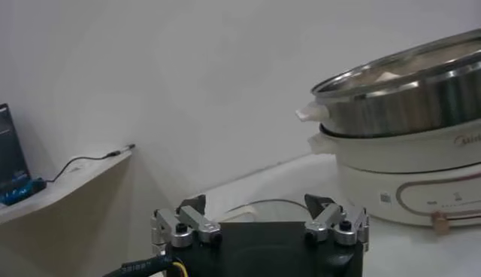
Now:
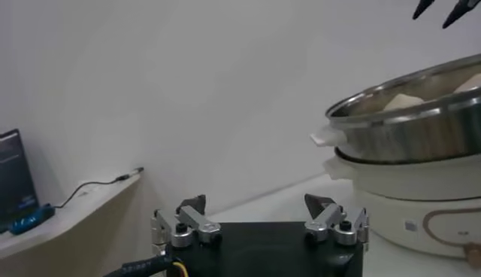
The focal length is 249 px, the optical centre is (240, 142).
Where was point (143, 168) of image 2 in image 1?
[134, 145]
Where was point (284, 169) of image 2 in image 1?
[274, 148]
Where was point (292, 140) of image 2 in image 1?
[283, 119]
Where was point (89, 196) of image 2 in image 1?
[80, 171]
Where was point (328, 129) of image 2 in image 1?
[313, 104]
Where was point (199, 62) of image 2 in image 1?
[190, 38]
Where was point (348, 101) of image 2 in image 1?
[334, 80]
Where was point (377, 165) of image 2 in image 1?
[357, 139]
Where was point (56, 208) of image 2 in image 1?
[48, 182]
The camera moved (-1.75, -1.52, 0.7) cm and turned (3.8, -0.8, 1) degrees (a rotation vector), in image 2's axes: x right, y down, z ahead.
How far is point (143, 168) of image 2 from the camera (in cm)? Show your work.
In image 1: (134, 145)
Lens distortion: small
With the camera's turn undone = (134, 145) rotated by (-3.8, 0.8, -1) degrees = (138, 163)
Shift in x = 138 - 143 = -5 px, too small to triangulate
Depth ≈ 75.9 cm
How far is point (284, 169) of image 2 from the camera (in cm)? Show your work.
In image 1: (274, 148)
Lens distortion: small
With the camera's turn undone = (274, 148) rotated by (-3.8, 0.8, -1) degrees = (278, 164)
Shift in x = 278 - 284 = -6 px, too small to triangulate
Depth ≈ 76.0 cm
